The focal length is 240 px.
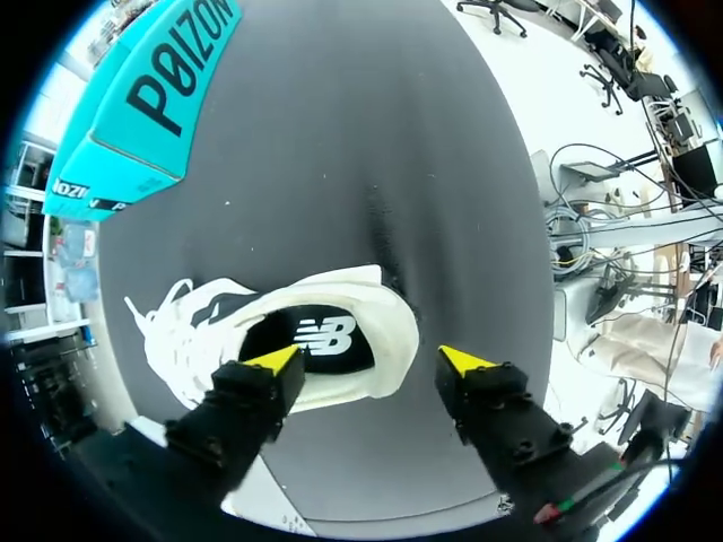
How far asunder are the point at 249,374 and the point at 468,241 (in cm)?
21.3

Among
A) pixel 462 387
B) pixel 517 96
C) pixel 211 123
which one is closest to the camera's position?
pixel 462 387

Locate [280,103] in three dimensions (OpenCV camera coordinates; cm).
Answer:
(-9.9, -18.8, 21.6)

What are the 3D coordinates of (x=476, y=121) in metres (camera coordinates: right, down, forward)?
(0.127, -0.168, 0.218)

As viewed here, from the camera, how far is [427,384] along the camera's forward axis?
0.217 m

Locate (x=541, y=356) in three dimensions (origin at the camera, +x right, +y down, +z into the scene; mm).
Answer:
(215, 111, 218)

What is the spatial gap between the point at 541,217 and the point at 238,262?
0.337 metres

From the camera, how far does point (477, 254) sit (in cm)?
21.7

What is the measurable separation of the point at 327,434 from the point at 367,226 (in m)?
0.231

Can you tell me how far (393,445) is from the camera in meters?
0.218

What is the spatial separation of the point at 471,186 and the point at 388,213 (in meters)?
0.093

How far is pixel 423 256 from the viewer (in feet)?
0.712

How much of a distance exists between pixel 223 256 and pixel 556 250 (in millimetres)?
1126

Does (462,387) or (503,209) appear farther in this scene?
(503,209)

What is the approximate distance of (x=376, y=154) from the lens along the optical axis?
217 mm

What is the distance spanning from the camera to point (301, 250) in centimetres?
21.6

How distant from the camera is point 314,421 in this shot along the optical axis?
0.217m

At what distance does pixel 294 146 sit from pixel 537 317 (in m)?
0.327

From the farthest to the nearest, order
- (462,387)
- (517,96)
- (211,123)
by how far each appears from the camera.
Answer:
1. (517,96)
2. (211,123)
3. (462,387)

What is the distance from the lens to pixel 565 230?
29.63 inches

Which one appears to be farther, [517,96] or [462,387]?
[517,96]

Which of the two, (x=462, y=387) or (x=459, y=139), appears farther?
(x=459, y=139)

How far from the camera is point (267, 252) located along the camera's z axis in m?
0.216
